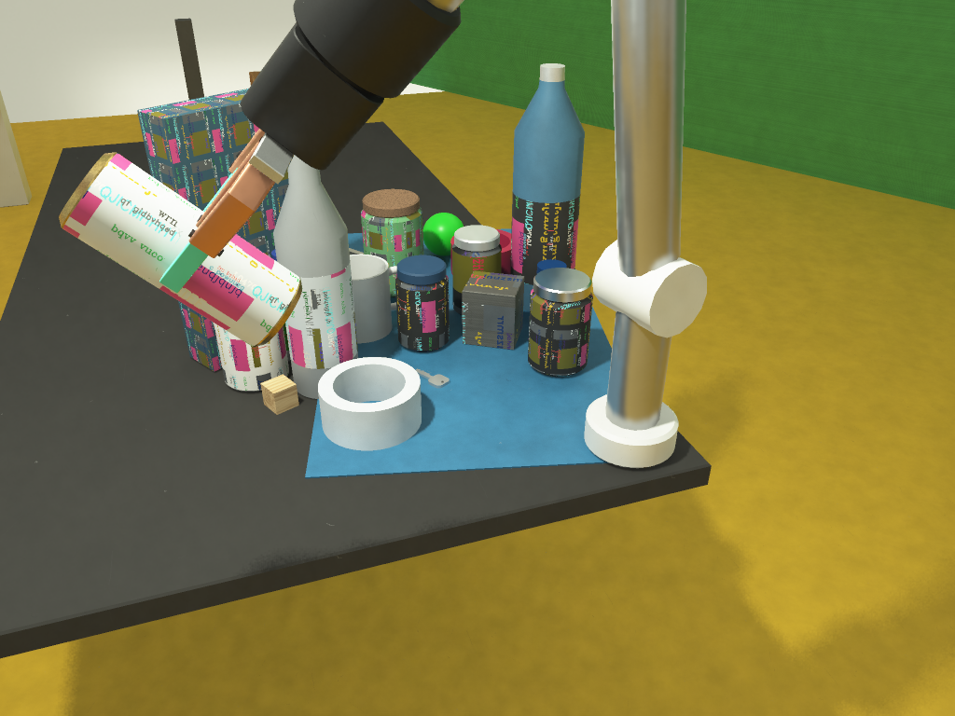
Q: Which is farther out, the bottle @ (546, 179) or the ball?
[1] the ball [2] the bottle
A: [1] the ball
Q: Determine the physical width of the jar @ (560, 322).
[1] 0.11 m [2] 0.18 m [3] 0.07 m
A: [3] 0.07 m
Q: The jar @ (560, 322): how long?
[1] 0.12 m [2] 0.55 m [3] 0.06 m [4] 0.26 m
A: [1] 0.12 m
